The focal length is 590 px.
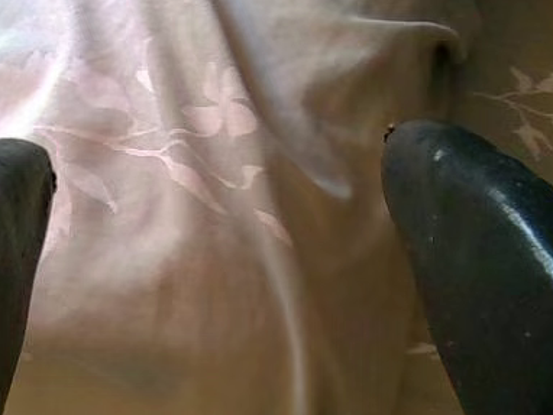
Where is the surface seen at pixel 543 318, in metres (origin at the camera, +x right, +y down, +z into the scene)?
(0.028, 0.012, 0.066)

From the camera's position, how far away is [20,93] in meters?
0.234

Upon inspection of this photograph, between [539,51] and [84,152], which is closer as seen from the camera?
[84,152]

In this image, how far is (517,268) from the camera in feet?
0.226

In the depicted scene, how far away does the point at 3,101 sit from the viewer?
9.12 inches

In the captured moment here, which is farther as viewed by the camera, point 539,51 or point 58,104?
point 539,51

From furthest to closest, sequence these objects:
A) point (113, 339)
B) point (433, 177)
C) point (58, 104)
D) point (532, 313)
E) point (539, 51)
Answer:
1. point (539, 51)
2. point (58, 104)
3. point (113, 339)
4. point (433, 177)
5. point (532, 313)

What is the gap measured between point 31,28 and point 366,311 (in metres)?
0.195

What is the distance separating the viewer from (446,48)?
0.921 feet

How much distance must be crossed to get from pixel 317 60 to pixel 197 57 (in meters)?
0.047

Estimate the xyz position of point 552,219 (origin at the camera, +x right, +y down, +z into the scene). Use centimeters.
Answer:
(3.1, 0.1, 7.0)

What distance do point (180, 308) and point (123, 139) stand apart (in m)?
0.068

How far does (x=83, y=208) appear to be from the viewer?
194 millimetres

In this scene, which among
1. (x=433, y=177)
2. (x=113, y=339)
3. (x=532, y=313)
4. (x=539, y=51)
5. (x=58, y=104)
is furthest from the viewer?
(x=539, y=51)

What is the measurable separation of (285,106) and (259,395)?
0.333ft

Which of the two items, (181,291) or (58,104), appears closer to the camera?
(181,291)

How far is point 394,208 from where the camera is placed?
0.345 ft

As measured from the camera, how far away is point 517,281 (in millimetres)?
69

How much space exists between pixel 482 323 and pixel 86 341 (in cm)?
13.9

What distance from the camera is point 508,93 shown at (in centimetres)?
38.4

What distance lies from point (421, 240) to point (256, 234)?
0.324ft

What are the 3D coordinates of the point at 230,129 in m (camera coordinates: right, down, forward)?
(-0.016, -0.027, 0.203)

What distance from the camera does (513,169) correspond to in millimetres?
78
